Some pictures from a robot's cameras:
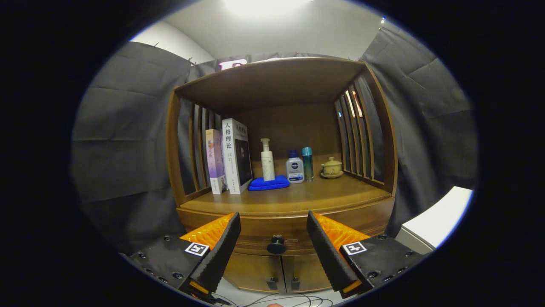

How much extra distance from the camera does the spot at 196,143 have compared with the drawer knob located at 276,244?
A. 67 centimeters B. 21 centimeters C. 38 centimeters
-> B.
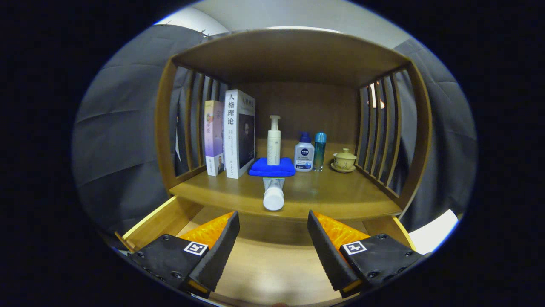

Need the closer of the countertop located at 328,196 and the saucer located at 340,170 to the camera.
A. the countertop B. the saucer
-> A.
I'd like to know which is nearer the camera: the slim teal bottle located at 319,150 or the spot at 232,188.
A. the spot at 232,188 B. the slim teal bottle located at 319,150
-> A.
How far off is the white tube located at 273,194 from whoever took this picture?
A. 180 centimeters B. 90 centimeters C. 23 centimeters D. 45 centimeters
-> C.
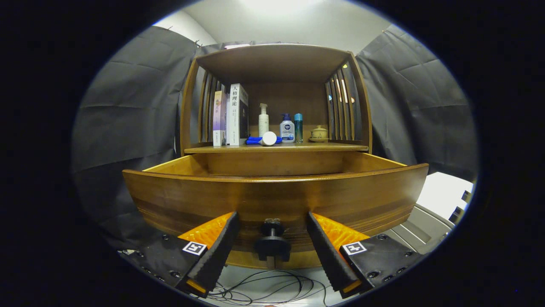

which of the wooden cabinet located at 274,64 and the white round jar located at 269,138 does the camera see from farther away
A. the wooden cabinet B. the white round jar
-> A.
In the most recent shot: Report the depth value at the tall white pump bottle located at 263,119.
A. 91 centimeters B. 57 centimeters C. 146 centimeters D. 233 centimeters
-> B.
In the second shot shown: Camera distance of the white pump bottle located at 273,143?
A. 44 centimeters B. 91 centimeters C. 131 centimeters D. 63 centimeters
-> A.
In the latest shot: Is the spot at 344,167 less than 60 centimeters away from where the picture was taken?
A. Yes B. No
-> A.
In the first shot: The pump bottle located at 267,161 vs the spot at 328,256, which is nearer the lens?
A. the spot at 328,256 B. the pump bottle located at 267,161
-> A.
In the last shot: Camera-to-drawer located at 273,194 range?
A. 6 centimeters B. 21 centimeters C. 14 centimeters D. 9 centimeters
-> C.
